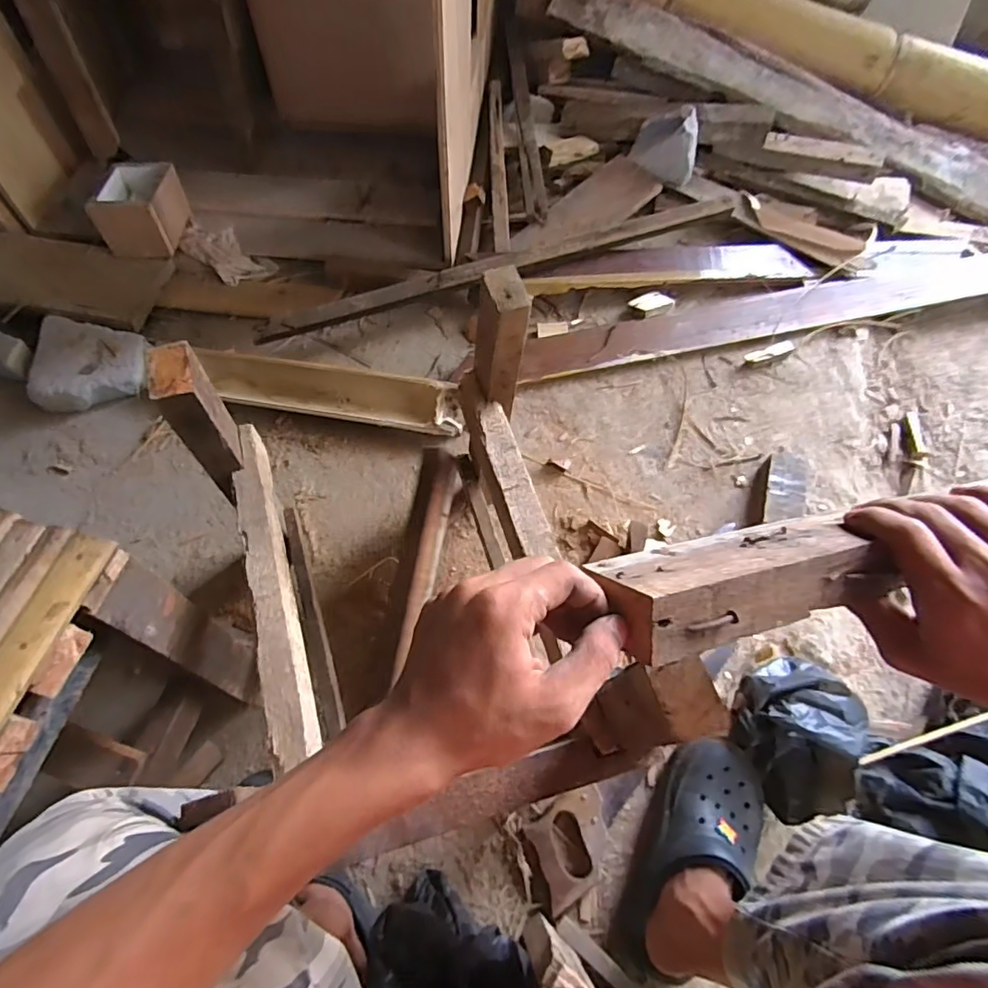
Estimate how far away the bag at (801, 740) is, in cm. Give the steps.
Endpoints: (794, 657), (794, 825)
Physical size ≈ 20.9 cm
Size in pixels = 825 - 657 = 168 px
Focal length ≈ 540 px
Distance from the camera = focal length * physical size / size in pixels = 540 * 20.9 / 168 = 67.2 cm
